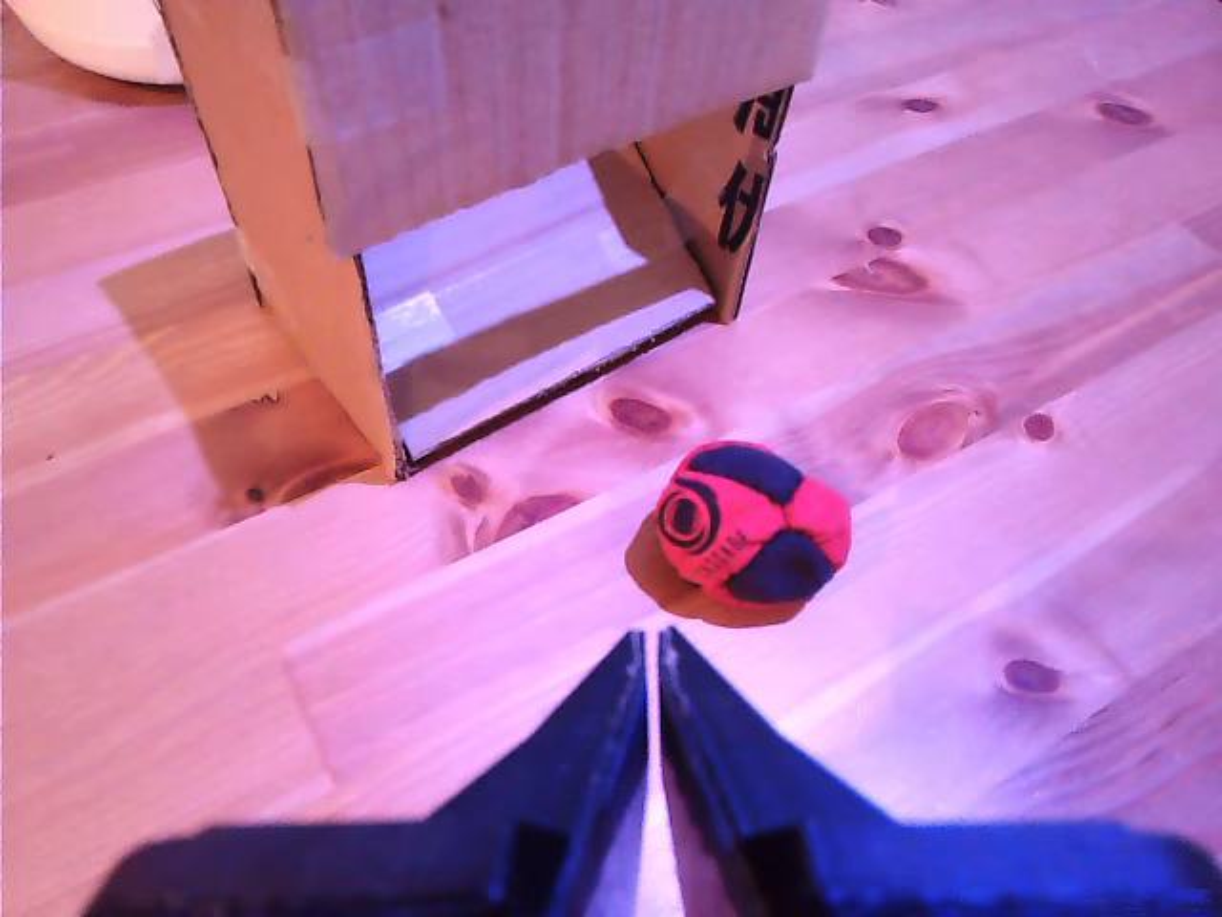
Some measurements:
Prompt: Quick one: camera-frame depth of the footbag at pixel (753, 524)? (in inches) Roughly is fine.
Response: 10 in

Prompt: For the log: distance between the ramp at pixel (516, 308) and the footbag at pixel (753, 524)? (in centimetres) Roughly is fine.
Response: 12 cm

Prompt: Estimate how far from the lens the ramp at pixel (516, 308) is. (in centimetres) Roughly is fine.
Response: 31 cm

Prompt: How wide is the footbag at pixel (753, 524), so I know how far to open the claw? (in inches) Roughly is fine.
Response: 2 in

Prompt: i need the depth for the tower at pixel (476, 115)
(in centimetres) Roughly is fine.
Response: 20 cm

